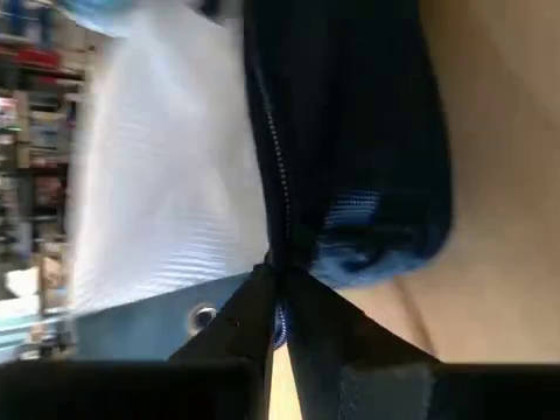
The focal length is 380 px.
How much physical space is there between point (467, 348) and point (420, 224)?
0.222ft

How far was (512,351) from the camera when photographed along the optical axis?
163 mm

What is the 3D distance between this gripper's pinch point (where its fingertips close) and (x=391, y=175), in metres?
0.066

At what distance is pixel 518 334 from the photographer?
0.161 metres

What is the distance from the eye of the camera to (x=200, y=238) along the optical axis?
0.148m

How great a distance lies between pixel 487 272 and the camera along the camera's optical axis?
0.561 feet

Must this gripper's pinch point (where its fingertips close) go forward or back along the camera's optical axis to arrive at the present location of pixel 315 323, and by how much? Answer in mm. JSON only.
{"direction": "back", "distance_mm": 36}

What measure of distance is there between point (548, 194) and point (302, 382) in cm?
12.7

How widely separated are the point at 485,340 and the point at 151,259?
0.148 meters

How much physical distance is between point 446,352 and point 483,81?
12.5 cm

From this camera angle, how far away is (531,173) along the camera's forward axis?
0.514 feet

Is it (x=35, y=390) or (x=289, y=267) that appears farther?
(x=289, y=267)

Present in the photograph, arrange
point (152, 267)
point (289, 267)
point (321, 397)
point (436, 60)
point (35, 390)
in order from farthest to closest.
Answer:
point (436, 60)
point (152, 267)
point (289, 267)
point (321, 397)
point (35, 390)

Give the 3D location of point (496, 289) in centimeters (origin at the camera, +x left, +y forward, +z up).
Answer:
(-9.1, 16.7, -3.4)

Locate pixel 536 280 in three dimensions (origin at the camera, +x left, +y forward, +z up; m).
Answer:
(-0.100, 0.156, -0.028)

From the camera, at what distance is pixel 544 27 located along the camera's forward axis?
5.99 inches

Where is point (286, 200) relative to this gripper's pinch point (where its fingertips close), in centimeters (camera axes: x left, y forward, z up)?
(-0.1, 0.8, 2.3)

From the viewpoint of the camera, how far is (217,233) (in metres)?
0.148

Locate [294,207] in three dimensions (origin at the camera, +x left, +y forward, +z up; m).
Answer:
(-0.004, 0.120, 0.001)

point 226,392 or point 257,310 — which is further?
point 257,310

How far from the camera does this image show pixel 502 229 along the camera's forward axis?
0.165 m

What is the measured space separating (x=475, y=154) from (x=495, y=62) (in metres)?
0.039

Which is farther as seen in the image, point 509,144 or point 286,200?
point 509,144

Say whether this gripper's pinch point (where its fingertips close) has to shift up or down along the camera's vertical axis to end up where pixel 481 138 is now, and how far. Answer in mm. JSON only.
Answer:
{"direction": "up", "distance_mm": 51}

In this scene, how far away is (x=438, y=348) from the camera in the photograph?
189 millimetres

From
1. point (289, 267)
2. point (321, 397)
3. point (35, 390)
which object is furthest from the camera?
point (289, 267)

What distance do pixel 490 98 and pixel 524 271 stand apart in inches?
2.88
